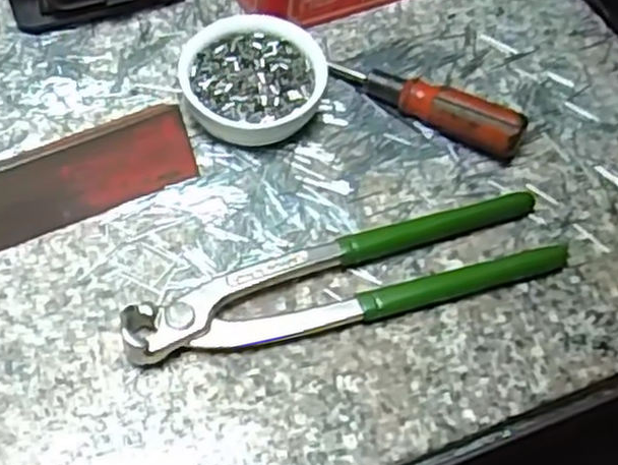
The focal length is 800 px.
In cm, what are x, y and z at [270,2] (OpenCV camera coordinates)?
(-2.1, -12.4, 43.0)

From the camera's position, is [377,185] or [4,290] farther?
[377,185]

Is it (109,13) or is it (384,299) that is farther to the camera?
(109,13)

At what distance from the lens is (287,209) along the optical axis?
0.386 meters

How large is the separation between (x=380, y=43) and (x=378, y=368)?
19.6 cm

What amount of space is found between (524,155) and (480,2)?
0.112 metres

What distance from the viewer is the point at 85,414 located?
320 mm

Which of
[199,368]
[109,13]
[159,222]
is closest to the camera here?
[199,368]

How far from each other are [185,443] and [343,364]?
76 millimetres

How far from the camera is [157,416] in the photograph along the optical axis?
32.4 cm

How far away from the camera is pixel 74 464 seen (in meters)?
0.309

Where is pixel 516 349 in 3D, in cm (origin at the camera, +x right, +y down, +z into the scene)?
(8.8, 5.1, 36.1)

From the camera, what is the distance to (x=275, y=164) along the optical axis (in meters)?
0.399

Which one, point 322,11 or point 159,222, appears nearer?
point 159,222

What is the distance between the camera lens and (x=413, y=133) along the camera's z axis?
0.419 metres

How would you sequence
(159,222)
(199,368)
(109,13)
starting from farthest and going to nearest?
(109,13) > (159,222) > (199,368)

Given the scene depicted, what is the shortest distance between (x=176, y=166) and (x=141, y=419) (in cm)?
12.5

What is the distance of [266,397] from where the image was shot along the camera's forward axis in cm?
33.5

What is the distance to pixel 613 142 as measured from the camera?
1.420 ft

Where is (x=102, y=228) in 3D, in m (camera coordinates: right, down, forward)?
(-0.098, -0.002, 0.368)

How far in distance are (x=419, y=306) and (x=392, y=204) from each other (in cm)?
5.7

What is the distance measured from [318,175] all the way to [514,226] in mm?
96

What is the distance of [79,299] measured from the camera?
34.8 centimetres
